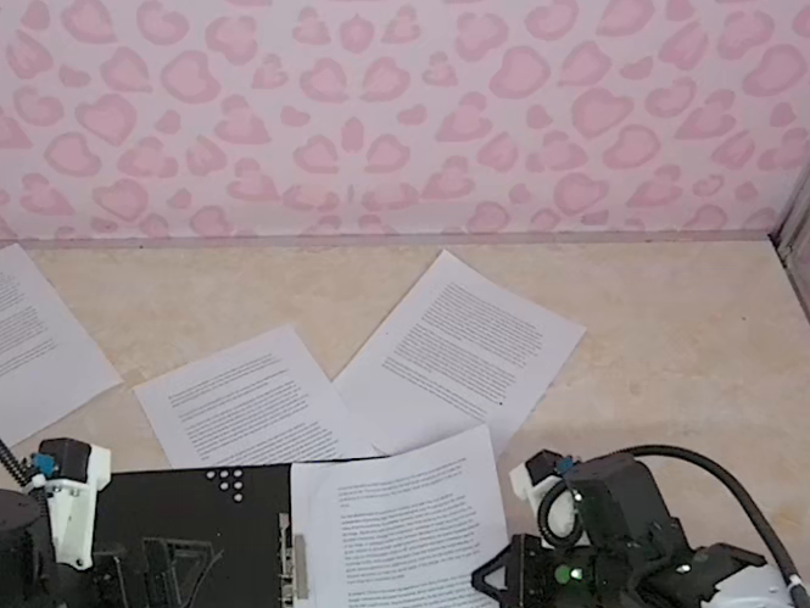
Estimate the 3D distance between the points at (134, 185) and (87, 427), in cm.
33.4
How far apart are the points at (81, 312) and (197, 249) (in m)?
0.18
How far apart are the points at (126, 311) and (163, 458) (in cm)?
23.3
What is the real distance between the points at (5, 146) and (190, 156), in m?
0.23
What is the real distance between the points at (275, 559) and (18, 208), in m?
0.61
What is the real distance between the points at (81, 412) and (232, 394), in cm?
17.6
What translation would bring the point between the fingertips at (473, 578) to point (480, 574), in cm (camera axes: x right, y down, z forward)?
0.5, -0.7, -1.3
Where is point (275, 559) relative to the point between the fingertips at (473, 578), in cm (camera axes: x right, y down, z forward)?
-19.2, -0.4, 5.3
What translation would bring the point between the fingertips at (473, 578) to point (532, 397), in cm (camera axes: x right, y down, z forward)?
10.6, -15.8, 19.5
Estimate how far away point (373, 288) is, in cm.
118.5
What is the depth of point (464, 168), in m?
1.19
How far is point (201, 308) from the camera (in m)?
1.18
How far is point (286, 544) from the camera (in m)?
0.94
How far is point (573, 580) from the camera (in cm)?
76.2
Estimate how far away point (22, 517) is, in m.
0.56
